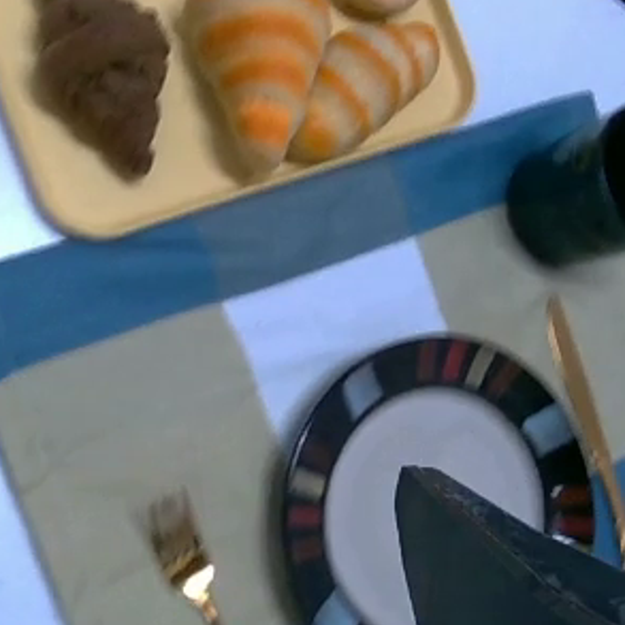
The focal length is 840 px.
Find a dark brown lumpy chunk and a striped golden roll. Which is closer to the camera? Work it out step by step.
Dark brown lumpy chunk: pixel (105, 45), depth ≈ 42.9 cm
Striped golden roll: pixel (374, 71), depth ≈ 49.6 cm
Depths: 42.9 < 49.6
Closer to the camera: dark brown lumpy chunk
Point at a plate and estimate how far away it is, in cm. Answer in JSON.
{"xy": [451, 404], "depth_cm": 52.4}
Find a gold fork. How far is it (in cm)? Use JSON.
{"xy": [175, 540], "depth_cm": 46.7}
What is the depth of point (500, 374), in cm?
52.7
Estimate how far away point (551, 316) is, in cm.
56.8
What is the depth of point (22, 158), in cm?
45.6
